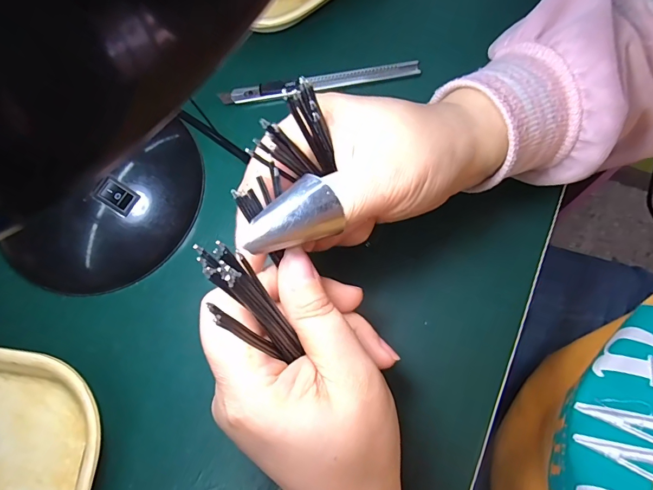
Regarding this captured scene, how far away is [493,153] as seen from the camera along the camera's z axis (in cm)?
17.5

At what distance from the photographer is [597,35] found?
0.571ft

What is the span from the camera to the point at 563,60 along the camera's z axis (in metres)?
0.183

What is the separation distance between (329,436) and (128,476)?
0.432 ft

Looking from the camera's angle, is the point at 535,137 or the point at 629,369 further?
the point at 629,369

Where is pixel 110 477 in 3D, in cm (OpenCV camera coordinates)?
(-10.9, 11.8, 19.2)

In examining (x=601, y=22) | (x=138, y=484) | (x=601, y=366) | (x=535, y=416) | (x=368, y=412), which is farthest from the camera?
(x=535, y=416)

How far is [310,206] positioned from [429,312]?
12.8cm

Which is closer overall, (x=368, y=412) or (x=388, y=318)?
(x=368, y=412)

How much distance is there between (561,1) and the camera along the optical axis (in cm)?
19.2

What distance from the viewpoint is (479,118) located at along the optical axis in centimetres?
17.4

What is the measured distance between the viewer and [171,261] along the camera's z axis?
236 mm

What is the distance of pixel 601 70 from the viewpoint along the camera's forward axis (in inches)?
6.83

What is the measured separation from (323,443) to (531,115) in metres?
0.160

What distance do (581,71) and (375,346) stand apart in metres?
0.151

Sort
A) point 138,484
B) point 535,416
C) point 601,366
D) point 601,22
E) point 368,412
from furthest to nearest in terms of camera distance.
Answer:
point 535,416 → point 601,366 → point 138,484 → point 601,22 → point 368,412

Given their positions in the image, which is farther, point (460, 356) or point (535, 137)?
point (460, 356)

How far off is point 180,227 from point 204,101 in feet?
0.310

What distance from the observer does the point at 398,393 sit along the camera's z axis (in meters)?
0.218

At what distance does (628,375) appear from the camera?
20.5 centimetres

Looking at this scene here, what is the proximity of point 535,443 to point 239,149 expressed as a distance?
29.9 centimetres

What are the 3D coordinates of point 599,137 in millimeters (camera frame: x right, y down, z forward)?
(123, -49, 185)

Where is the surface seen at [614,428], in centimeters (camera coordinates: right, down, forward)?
(14.0, 9.0, 19.9)
